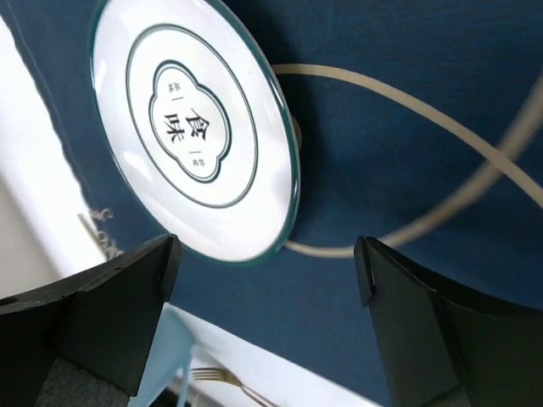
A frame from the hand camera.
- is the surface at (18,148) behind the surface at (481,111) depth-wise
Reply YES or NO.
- YES
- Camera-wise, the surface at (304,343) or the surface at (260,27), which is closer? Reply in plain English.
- In the depth comparison of the surface at (304,343) and the surface at (260,27), the closer one is the surface at (260,27).
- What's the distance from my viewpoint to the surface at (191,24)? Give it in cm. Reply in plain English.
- The image puts the surface at (191,24) at a depth of 16.9 cm.
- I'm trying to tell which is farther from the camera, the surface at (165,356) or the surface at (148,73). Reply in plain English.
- Measured from the camera, the farther of the surface at (165,356) and the surface at (148,73) is the surface at (165,356).
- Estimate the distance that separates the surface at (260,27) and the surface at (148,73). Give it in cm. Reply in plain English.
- From the surface at (260,27) to the surface at (148,73) it is 9.5 cm.
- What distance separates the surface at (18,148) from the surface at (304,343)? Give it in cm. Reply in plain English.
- The direct distance between the surface at (18,148) and the surface at (304,343) works out to 47.9 cm.
